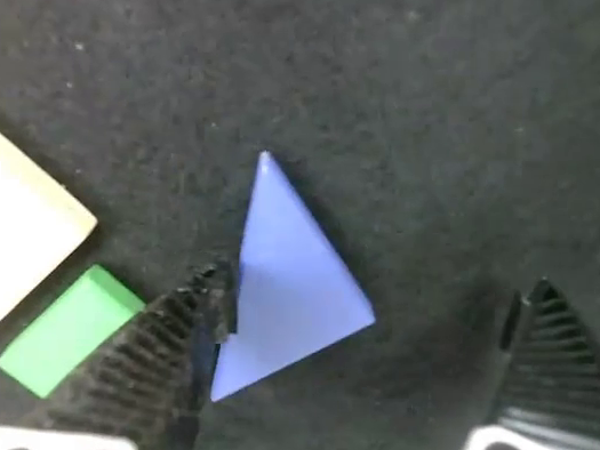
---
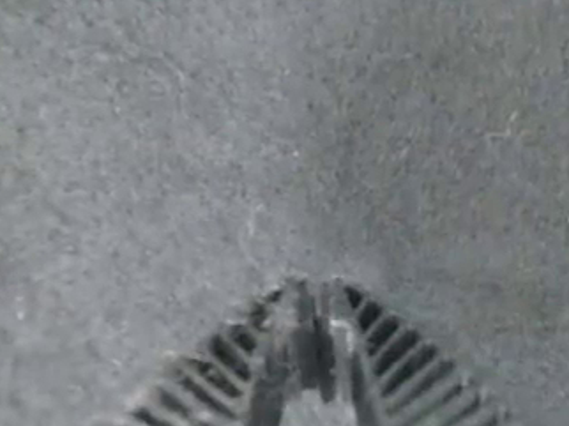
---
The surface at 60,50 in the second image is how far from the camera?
5.3in.
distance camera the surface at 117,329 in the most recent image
5.6in.
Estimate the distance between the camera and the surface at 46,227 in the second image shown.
5.5in.
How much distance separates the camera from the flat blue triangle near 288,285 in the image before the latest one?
4.6in.
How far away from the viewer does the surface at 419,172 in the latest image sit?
5.2in.
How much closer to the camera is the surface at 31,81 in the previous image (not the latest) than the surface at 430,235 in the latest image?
1.2in.
